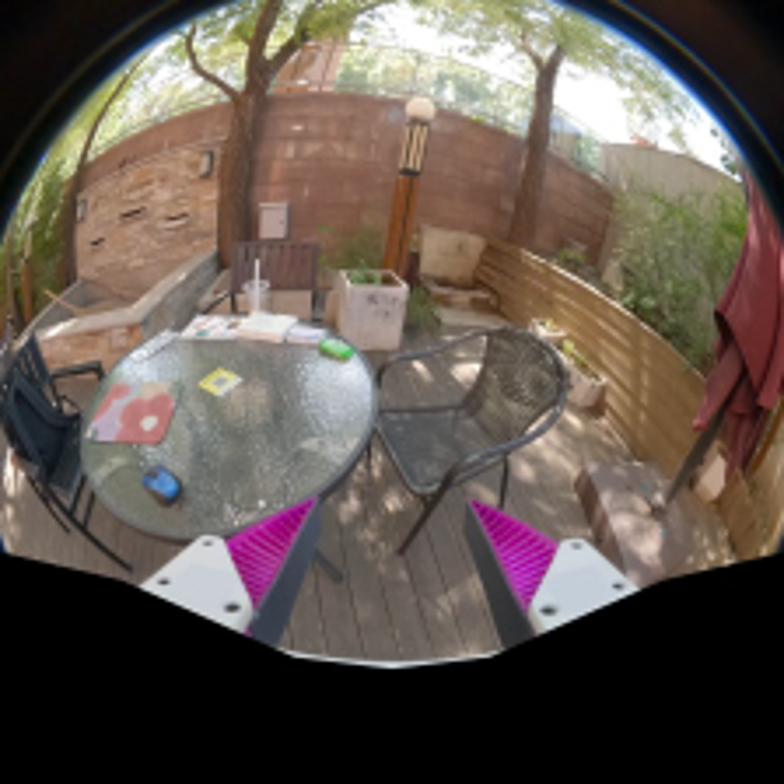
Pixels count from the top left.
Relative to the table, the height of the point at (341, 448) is 0 millimetres.
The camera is 421 millimetres above the table.
